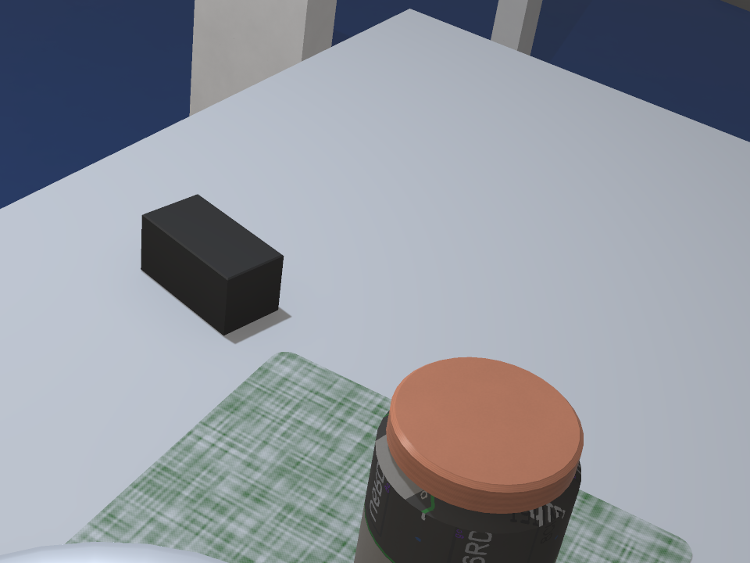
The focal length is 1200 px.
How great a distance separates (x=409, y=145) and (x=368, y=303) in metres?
0.195

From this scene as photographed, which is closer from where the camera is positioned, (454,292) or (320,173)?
(454,292)

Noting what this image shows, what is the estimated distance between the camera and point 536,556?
1.507 feet

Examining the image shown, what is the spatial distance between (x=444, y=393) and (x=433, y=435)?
0.025 meters

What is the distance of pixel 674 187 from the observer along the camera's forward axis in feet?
2.819

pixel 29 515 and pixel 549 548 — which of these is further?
pixel 29 515

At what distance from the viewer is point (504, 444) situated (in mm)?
452

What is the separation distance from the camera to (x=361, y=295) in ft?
2.313

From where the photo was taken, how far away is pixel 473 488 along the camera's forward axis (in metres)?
0.434

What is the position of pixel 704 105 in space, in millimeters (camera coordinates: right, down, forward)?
(686, -367, 2503)

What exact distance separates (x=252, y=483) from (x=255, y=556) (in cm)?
4.5

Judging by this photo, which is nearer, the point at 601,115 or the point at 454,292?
the point at 454,292

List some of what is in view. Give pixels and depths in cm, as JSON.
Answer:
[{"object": "box", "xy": [211, 263], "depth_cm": 64.4}]

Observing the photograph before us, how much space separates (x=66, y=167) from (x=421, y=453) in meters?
1.653

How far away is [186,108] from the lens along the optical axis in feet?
7.232

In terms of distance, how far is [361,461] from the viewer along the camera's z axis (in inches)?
23.31

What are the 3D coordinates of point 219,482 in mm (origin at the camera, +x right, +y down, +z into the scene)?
(-74, 95, 568)

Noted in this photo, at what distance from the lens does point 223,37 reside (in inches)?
69.03
